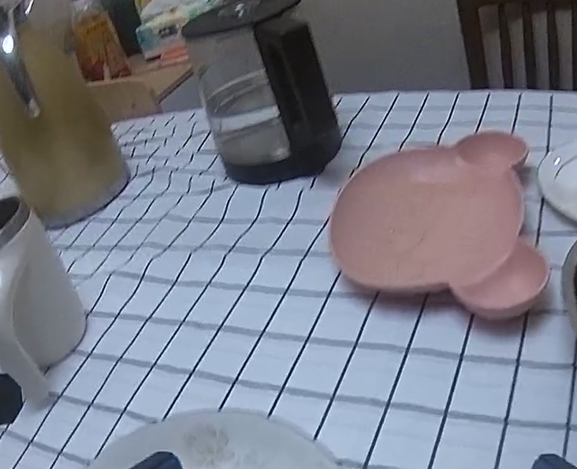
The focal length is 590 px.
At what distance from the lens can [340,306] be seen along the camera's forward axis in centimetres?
45.5

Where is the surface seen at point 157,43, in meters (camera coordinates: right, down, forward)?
(-0.264, -0.382, 1.106)

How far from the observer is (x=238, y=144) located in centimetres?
62.9

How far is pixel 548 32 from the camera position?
1183 mm

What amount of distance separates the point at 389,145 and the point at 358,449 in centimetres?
38.4

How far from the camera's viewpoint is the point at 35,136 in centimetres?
64.8

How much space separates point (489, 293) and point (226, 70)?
0.34 metres

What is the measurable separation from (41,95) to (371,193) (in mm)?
394

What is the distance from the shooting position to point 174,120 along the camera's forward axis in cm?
88.8

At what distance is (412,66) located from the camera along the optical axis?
1380 millimetres

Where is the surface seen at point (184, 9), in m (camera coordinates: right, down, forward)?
(-0.211, -0.444, 1.082)

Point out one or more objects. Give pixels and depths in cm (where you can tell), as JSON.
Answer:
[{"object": "glass kettle", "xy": [263, 94]}, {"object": "white steel-lined mug", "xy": [12, 291], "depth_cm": 42.6}, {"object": "pink bear-shaped plate", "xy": [426, 221], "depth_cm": 51.0}, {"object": "yellow-green thermos jug", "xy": [52, 124], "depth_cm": 65.2}]

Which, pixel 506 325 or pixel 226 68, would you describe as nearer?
pixel 506 325

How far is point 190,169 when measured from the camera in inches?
28.36

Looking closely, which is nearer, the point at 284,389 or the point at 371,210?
the point at 284,389

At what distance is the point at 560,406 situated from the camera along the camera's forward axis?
1.070 feet

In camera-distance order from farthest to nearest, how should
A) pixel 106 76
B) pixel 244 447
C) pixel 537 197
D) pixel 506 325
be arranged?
pixel 106 76, pixel 537 197, pixel 506 325, pixel 244 447

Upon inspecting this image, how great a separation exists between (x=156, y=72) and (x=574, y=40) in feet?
2.93
